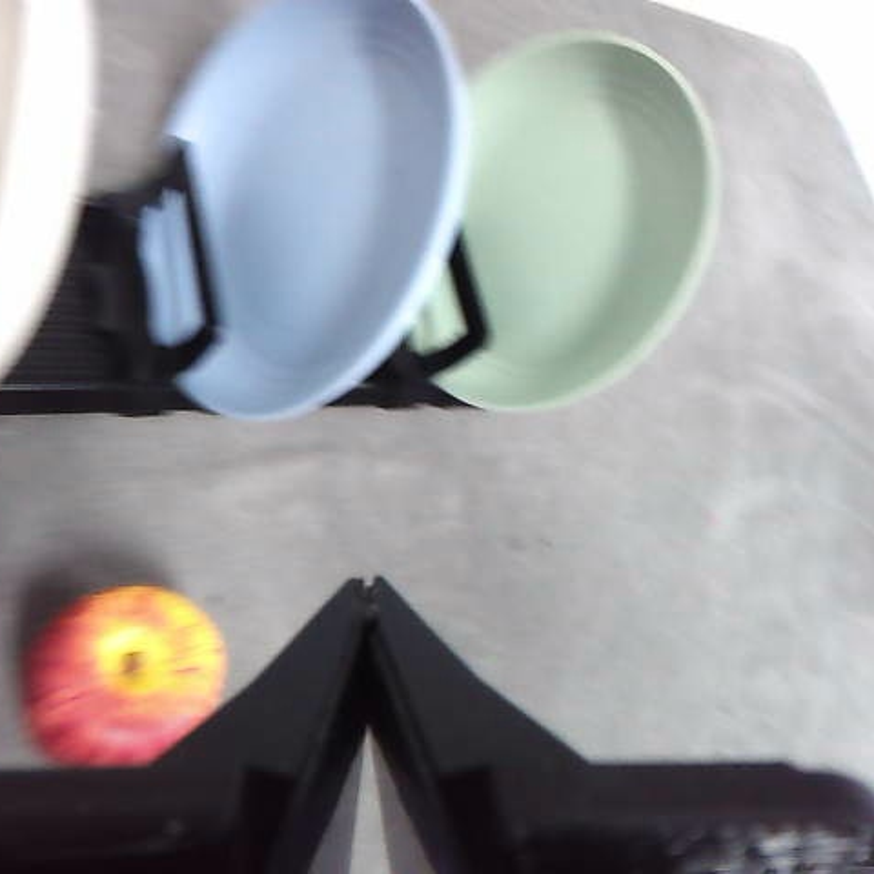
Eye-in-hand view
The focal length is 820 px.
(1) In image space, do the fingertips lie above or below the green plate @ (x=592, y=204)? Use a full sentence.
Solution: The fingertips appear below the green plate @ (x=592, y=204) in the frame.
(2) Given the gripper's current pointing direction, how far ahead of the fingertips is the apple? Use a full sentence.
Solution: Moving straight along its axis, the tool tip reaches the level of the apple after 15.1 centimeters.
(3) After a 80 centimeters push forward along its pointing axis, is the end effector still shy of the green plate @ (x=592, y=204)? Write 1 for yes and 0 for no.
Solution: 0
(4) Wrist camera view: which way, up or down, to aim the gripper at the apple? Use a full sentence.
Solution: In my own camera frame, to point at the apple I have to go down.
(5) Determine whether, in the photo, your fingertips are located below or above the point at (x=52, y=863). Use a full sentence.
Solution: The fingertips appear above the point at (x=52, y=863) in the photo.
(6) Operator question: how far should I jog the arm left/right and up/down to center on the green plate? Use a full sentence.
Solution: For the TCP to aim directly at the green plate, the required in-plane correction is 12.1 centimeters right and 3.3 centimeters up.
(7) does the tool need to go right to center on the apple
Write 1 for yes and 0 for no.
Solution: 0
